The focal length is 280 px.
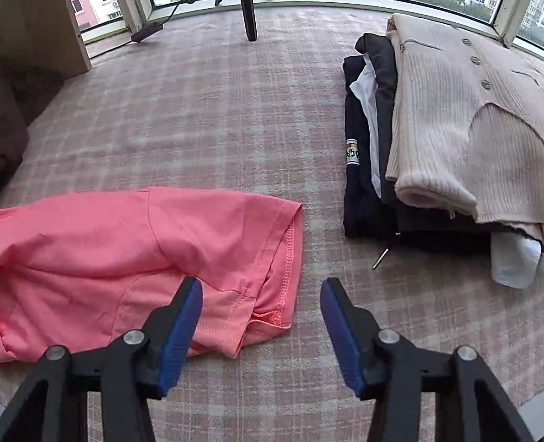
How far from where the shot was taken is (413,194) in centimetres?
19.7

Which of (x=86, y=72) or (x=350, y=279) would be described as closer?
(x=350, y=279)

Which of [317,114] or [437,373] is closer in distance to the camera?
[437,373]

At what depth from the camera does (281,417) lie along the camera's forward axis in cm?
19.1

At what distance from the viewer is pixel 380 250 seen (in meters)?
0.254

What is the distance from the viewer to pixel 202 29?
0.427 metres

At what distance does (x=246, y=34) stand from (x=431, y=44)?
1.023 ft

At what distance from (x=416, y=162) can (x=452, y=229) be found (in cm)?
7.9

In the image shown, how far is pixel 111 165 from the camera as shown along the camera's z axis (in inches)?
11.55

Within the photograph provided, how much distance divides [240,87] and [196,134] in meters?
0.094

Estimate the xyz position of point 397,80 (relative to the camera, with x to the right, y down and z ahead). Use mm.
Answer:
(132, -144, 247)

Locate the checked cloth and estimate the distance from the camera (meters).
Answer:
(214, 124), 0.312 meters

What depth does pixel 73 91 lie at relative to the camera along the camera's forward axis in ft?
1.211

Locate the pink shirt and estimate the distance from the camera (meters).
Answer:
[131,252], 0.221 meters

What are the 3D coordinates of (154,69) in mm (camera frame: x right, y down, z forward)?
(-183, -238, 371)

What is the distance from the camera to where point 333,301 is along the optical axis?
0.335ft

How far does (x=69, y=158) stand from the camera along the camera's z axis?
0.987 feet

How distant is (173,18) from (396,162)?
1.794 ft
